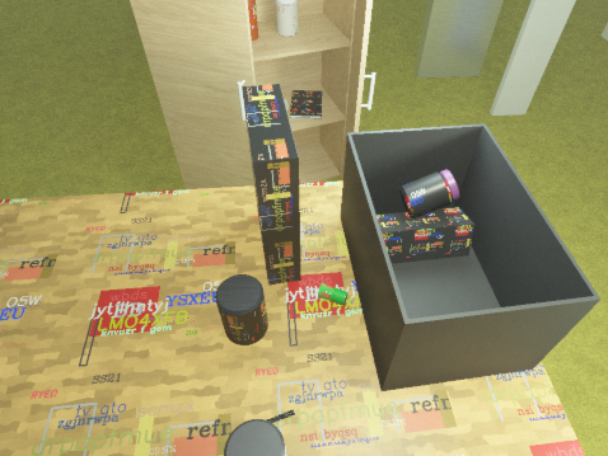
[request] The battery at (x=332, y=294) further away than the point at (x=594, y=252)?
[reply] No
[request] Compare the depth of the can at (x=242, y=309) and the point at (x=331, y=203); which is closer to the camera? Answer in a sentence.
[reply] Looking at the can at (x=242, y=309) and the point at (x=331, y=203), what sits nearer the lens is the can at (x=242, y=309).
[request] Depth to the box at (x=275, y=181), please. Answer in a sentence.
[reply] The z-distance from the camera to the box at (x=275, y=181) is 61cm.
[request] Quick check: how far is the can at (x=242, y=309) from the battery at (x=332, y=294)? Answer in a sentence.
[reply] The actual distance between the can at (x=242, y=309) and the battery at (x=332, y=294) is close to 18cm.
